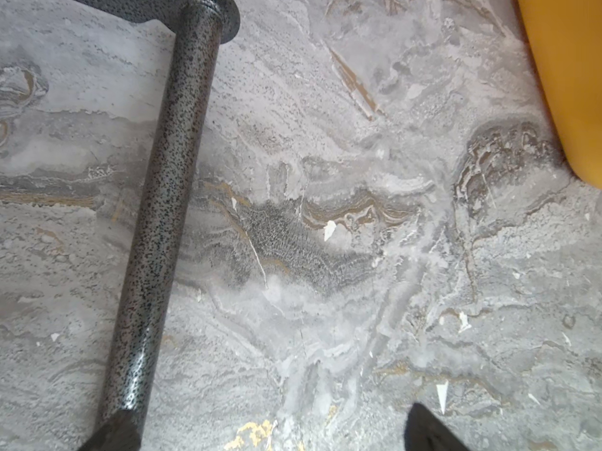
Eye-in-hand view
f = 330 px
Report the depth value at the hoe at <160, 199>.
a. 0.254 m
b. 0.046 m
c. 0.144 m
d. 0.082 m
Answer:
c
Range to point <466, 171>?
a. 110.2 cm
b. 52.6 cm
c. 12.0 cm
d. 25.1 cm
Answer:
d
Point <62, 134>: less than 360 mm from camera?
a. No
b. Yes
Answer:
b
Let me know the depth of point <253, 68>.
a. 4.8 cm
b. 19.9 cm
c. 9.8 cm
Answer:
b
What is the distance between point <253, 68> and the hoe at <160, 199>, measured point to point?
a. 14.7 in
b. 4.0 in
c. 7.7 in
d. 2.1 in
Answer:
b
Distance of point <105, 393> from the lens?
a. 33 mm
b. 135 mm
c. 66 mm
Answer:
b
